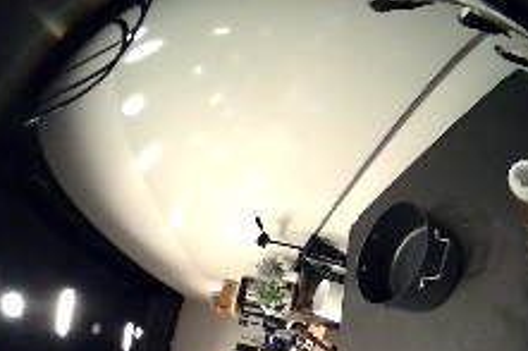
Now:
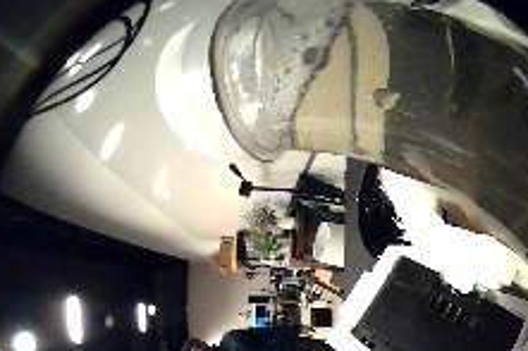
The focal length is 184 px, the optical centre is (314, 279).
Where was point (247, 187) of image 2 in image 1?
[264, 239]
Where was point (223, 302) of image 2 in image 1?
[210, 345]
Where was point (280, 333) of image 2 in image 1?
out of view
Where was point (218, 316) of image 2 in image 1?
out of view
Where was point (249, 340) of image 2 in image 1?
out of view
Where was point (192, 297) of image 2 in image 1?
[180, 332]
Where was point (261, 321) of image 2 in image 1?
out of view
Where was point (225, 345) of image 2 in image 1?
out of view
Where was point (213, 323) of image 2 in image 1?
out of view
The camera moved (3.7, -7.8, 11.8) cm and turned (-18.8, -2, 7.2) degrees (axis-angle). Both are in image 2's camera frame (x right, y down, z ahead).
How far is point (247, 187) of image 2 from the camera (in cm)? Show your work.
In image 1: (264, 239)
Lens distortion: too large to triangulate
Depth ≈ 96.1 cm
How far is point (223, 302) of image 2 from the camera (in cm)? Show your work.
In image 1: (210, 345)
Lens distortion: too large to triangulate
Depth ≈ 565.0 cm
